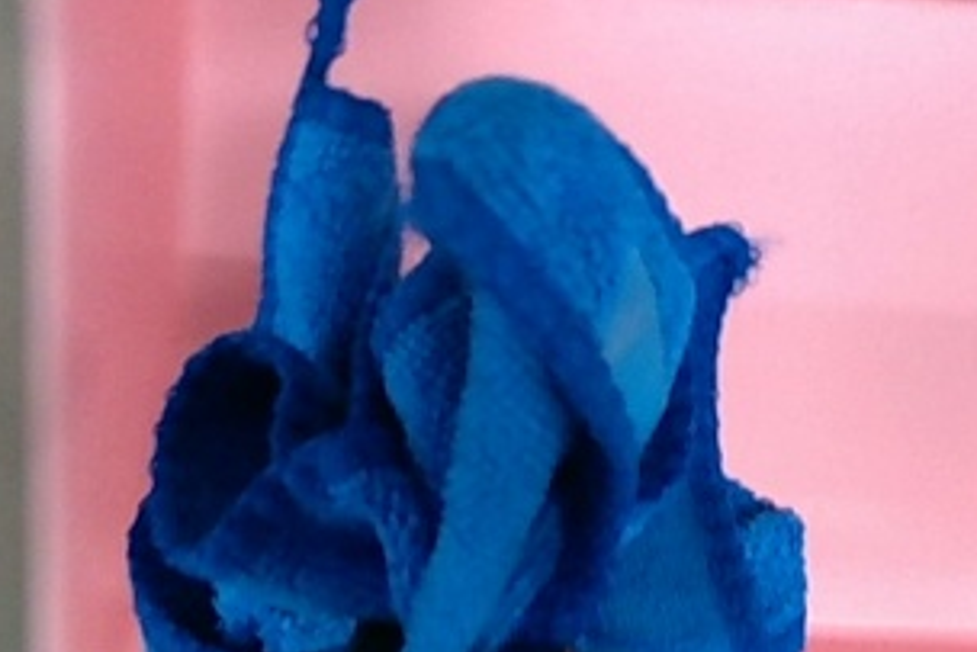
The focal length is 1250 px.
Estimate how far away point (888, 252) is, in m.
0.384
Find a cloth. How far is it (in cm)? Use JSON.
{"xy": [461, 448], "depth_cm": 12.6}
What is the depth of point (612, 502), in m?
0.131
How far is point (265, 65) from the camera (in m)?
0.357
